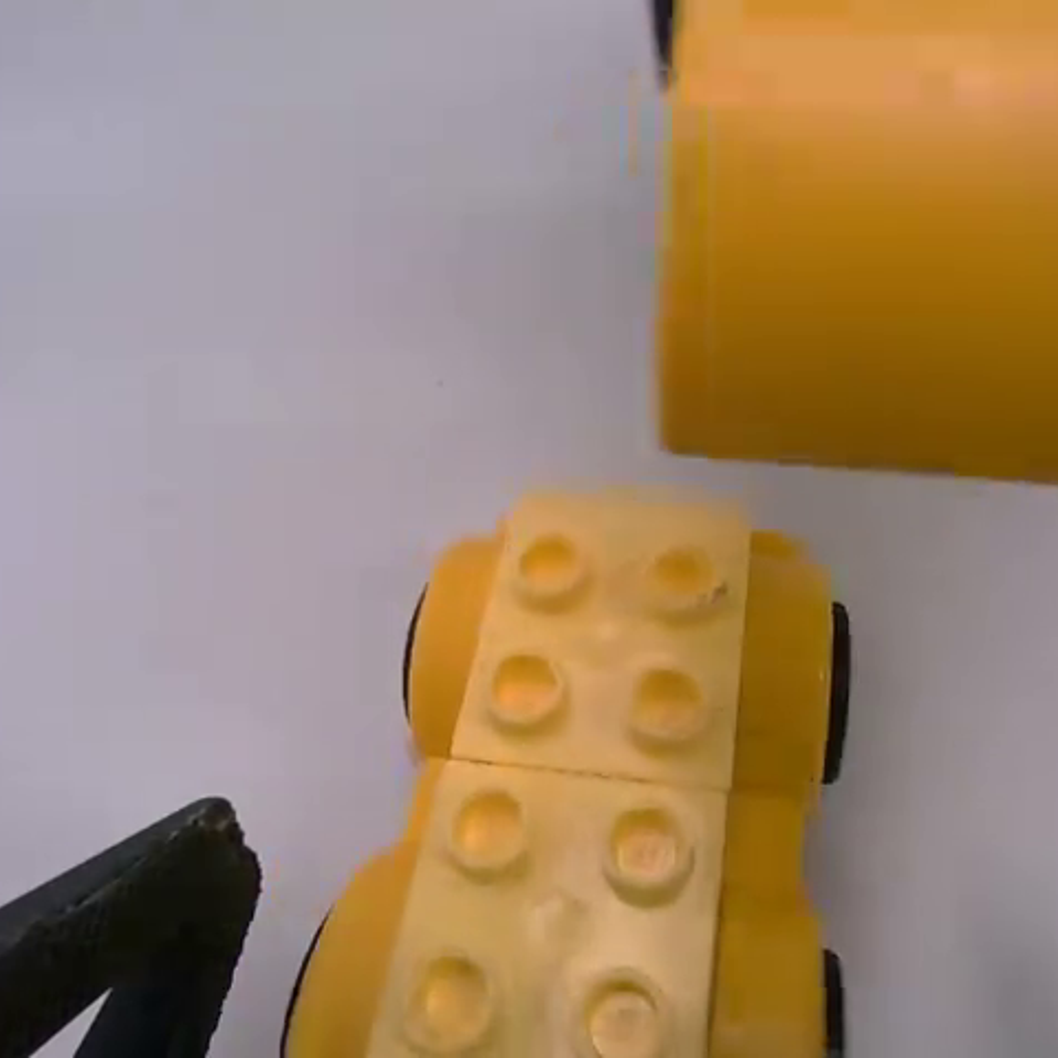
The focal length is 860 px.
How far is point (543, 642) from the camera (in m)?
0.10
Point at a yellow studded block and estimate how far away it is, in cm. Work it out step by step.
Pixel: (605, 673)
Endpoints: (483, 622), (739, 650)
Size in the image = √((739 − 483)² + (650 − 622)²) = 258 px
Actual size ≈ 3.1 cm
Distance = focal length × actual size / size in the image = 860 × 3.1 / 258 = 10.3 cm
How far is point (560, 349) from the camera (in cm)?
18.9
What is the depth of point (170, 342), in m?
0.20
